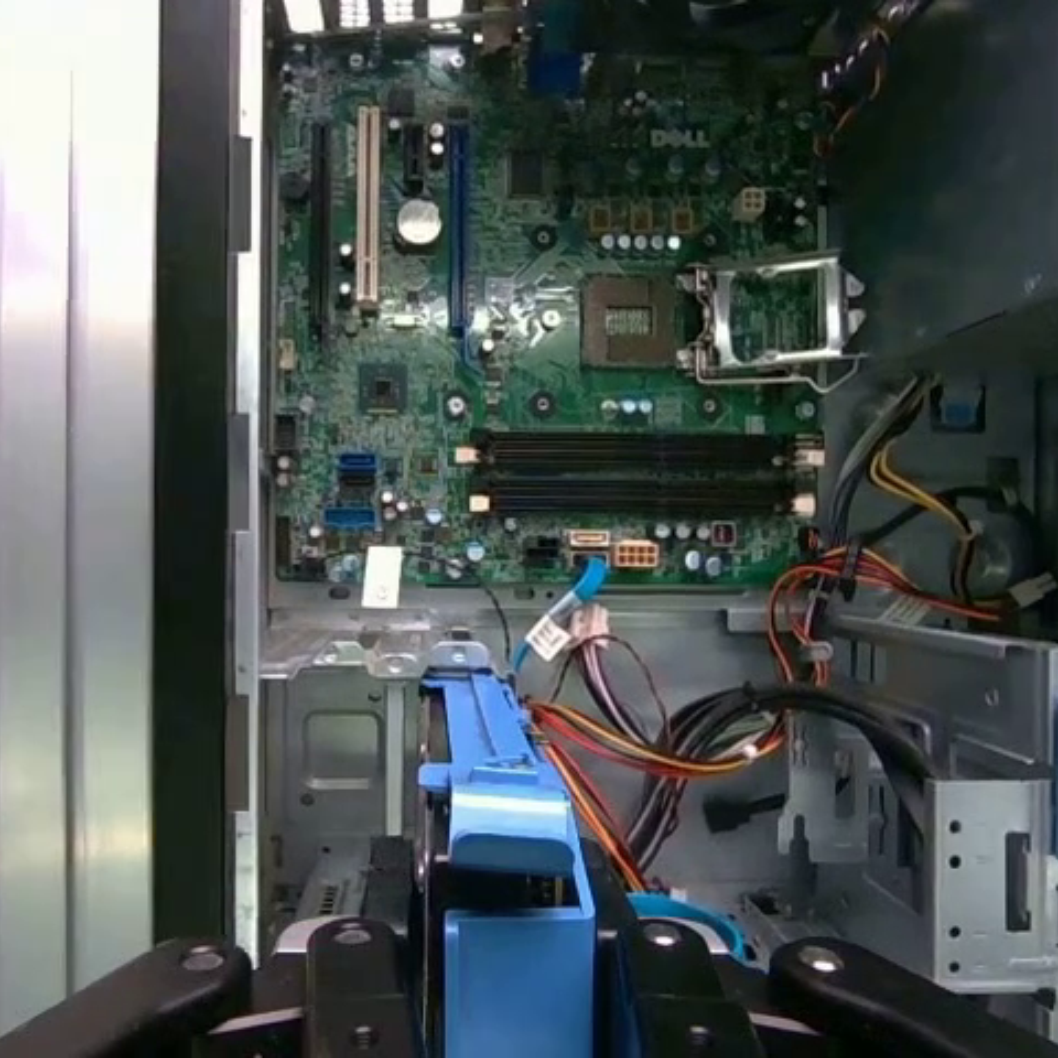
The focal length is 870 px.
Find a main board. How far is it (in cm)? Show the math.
Pixel: (490, 402)
Edges: (541, 581), (547, 89)
Span in the image = sqrt((547 - 541)**2 + (581 - 89)**2) = 492 px
Physical span ~ 22.1 cm
Depth = focal length * physical span / span in the image = 870 * 22.1 / 492 = 39.1 cm
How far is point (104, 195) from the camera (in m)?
0.404
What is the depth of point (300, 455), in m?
0.386
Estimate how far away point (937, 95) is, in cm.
31.3
